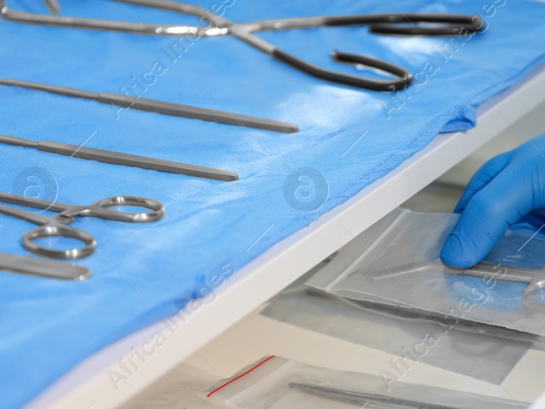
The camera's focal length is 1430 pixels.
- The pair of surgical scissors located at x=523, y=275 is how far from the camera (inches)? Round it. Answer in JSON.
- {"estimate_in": 31}
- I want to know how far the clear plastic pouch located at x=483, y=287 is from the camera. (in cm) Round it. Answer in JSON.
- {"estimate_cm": 78}
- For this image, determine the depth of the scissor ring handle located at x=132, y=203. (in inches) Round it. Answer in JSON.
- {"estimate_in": 27}
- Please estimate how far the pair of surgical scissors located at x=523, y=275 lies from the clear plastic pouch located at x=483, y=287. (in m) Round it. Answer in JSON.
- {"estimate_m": 0.02}
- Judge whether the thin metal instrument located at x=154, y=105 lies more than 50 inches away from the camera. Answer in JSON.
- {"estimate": false}
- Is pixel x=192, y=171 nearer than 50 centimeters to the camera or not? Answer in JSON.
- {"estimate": false}
